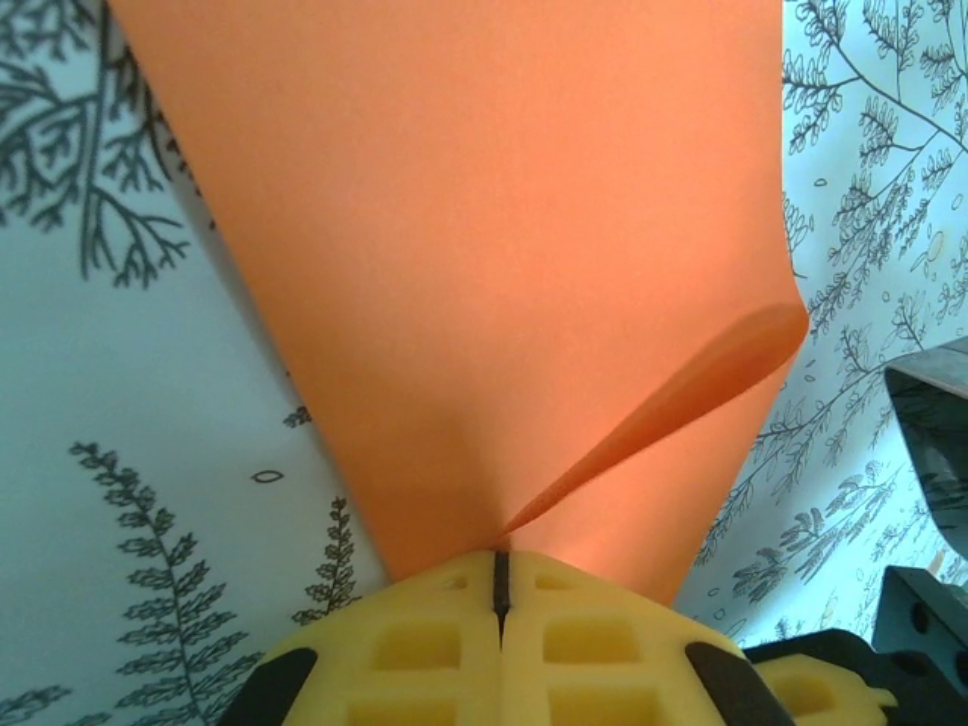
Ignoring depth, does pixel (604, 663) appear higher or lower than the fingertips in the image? Lower.
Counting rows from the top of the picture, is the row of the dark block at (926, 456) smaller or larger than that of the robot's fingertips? Smaller.
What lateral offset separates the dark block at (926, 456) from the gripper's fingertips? 8.5 cm right.
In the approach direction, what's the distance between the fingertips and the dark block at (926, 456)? 2.7 cm.
